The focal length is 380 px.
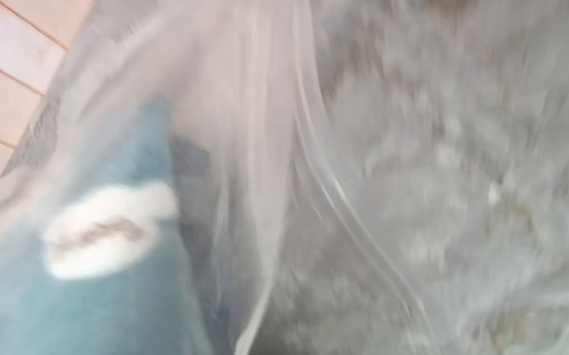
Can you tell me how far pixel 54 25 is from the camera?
0.436 metres

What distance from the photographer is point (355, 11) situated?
23.8 cm

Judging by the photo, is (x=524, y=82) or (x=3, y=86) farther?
(x=3, y=86)

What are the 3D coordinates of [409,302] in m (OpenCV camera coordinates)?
(0.056, 0.055, 0.182)

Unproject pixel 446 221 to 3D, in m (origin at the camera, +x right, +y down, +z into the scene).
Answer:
(0.072, 0.020, 0.188)

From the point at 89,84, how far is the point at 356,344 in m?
0.361

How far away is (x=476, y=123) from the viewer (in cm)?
19.6

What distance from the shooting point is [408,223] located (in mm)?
192

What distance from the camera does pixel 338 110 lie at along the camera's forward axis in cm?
22.2

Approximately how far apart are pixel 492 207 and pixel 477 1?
9.9 centimetres

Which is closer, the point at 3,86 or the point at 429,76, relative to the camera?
the point at 429,76

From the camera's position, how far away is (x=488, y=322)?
0.171 m

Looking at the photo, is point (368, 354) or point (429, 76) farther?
point (429, 76)

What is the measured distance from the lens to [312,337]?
0.193 m

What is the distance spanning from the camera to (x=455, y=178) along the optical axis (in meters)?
0.192

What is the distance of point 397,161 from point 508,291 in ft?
0.232

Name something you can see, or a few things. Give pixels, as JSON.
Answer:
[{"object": "vacuum bag", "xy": [264, 198]}]

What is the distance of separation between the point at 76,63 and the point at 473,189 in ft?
1.414
